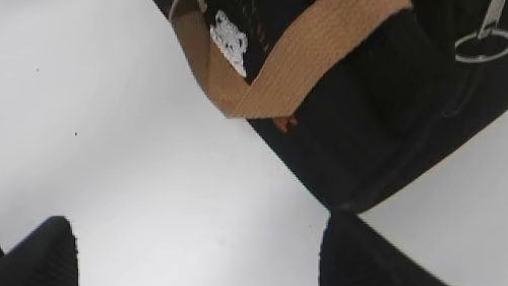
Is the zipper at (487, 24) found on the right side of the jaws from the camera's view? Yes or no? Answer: Yes
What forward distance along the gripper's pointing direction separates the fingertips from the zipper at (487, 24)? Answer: Approx. 99 mm
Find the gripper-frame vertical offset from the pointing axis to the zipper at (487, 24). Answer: Up: 36 mm
